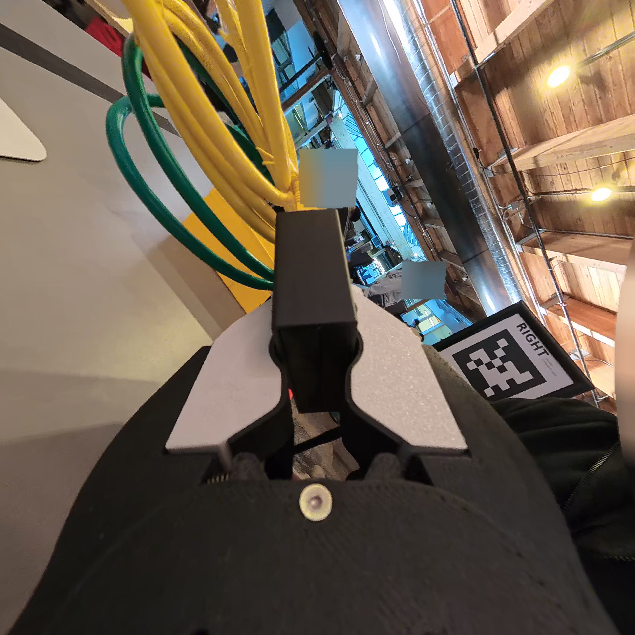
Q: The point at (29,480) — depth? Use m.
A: About 0.154 meters from the camera.
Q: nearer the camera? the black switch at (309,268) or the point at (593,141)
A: That's the black switch at (309,268).
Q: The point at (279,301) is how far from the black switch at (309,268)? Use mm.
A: It's about 16 millimeters.
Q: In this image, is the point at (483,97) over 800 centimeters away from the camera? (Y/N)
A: N.
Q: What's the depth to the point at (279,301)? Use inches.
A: Estimated at 3.3 inches.
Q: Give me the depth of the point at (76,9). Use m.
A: The depth is 2.301 meters.
